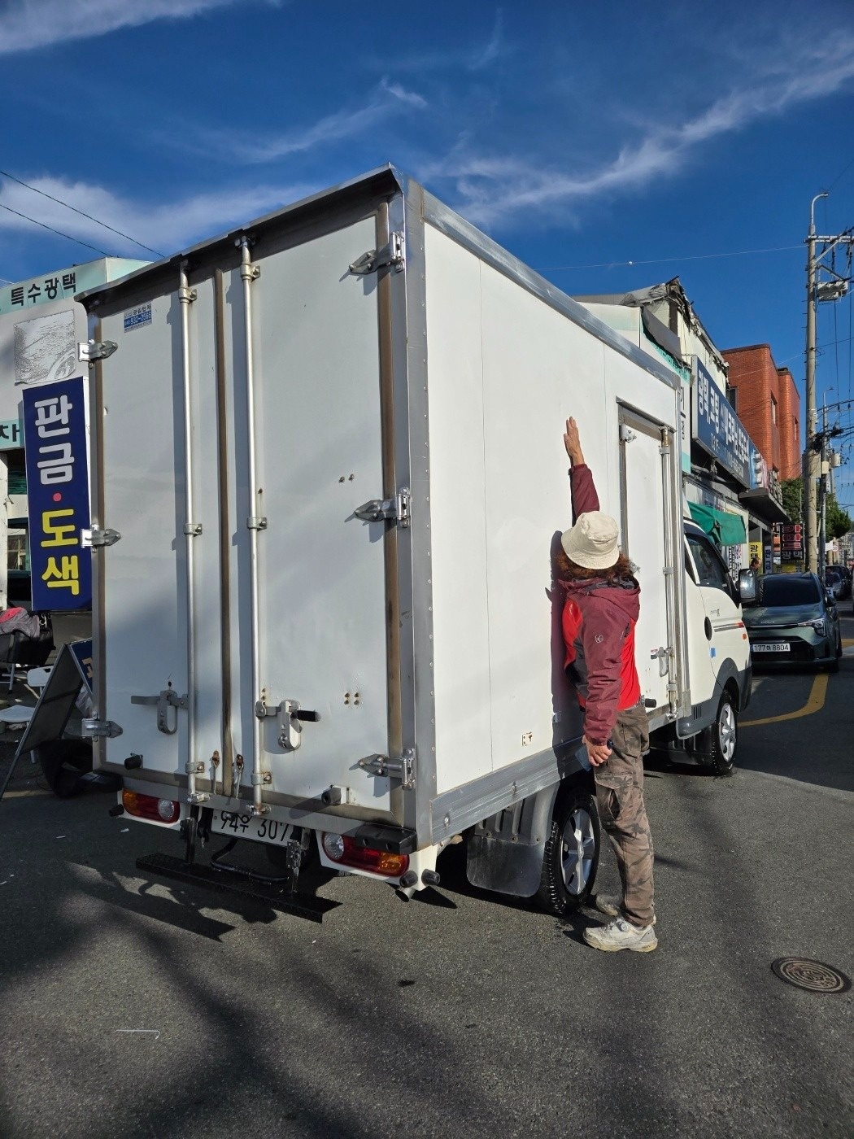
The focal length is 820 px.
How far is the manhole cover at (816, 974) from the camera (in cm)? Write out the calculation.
Edge pixels: (771, 963), (851, 986)
Actual size: about 35.8 cm
Apparent size = sqrt((851 - 771)^2 + (986 - 963)^2) = 83 px
Depth = focal length * actual size / apparent size = 820 * 35.8 / 83 = 353.7 cm
